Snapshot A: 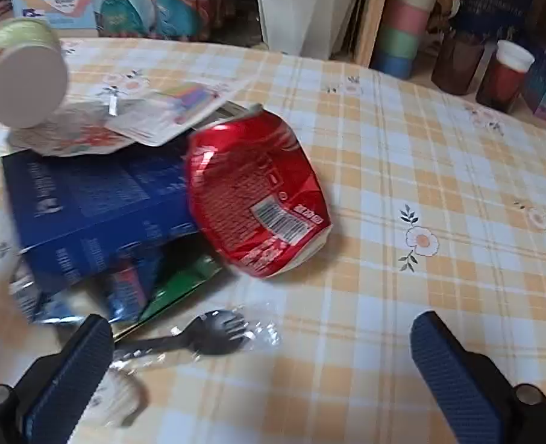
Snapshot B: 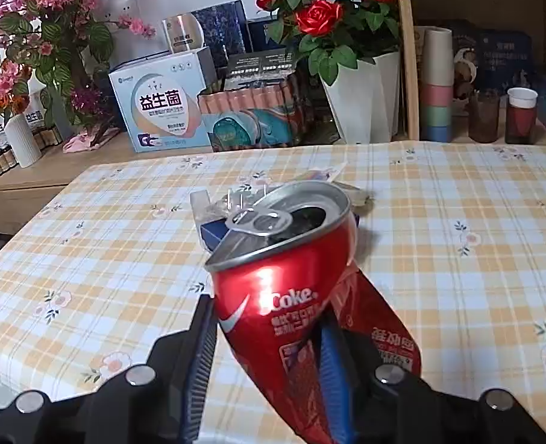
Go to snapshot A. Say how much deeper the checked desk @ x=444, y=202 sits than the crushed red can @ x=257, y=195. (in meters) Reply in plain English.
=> I'd say 0.090 metres.
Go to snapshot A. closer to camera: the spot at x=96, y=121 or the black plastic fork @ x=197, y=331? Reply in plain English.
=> That would be the black plastic fork @ x=197, y=331.
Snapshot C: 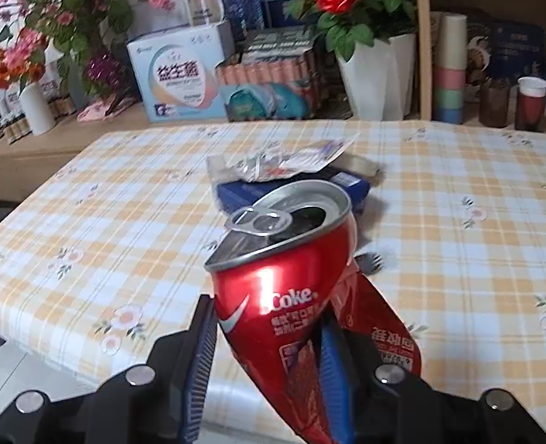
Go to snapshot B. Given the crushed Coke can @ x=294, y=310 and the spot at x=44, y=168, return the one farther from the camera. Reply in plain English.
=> I'd go with the spot at x=44, y=168.
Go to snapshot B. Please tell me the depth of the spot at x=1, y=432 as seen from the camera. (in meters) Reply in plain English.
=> I'd estimate 0.048 metres.
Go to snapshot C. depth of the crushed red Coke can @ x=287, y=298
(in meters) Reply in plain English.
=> Looks like 0.102 metres.
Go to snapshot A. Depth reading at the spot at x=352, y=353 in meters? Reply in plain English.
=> It's 0.224 metres away.
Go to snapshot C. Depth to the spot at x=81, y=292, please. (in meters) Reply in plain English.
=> 0.422 metres, roughly.
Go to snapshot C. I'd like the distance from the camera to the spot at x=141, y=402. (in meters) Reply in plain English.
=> That's 0.070 metres.
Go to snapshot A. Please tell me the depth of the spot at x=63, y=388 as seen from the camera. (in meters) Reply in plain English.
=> Close to 0.074 metres.
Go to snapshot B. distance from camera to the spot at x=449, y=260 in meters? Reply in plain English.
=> 0.401 metres, roughly.
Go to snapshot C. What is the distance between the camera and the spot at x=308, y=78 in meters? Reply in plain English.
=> I'd estimate 0.734 metres.
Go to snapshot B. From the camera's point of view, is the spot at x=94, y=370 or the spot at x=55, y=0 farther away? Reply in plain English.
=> That's the spot at x=55, y=0.
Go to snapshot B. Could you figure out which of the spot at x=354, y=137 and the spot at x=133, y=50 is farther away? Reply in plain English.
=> It's the spot at x=133, y=50.
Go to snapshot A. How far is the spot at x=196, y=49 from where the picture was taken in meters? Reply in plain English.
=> Depth: 0.465 metres.
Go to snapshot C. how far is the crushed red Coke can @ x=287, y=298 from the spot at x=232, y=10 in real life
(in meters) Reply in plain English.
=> Roughly 0.916 metres.
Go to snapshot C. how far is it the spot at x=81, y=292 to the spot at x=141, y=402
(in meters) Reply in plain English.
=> Somewhere around 0.416 metres.
